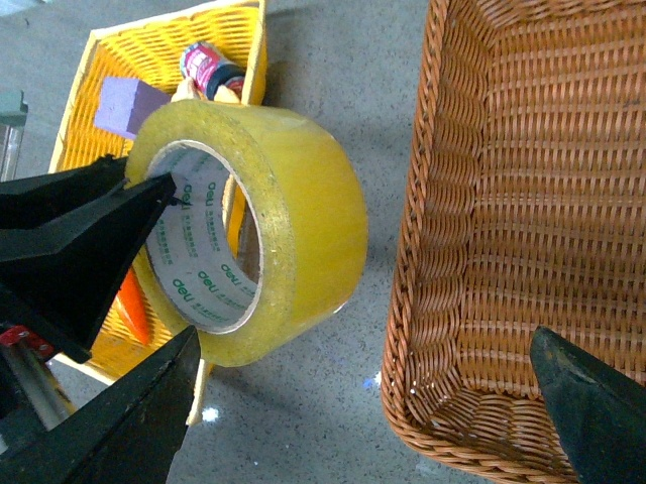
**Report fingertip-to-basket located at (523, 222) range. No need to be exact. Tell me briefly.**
The fingertips are 23cm from the basket located at (523, 222).

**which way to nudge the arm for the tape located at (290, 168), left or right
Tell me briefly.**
Left.

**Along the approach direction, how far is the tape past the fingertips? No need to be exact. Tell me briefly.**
7cm or so.

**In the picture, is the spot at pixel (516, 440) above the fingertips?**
No.

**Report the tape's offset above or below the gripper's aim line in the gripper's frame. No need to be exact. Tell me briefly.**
You need 2cm up.

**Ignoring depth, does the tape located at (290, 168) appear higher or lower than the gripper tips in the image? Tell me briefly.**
In the image, the tape located at (290, 168) appears higher than the gripper tips.

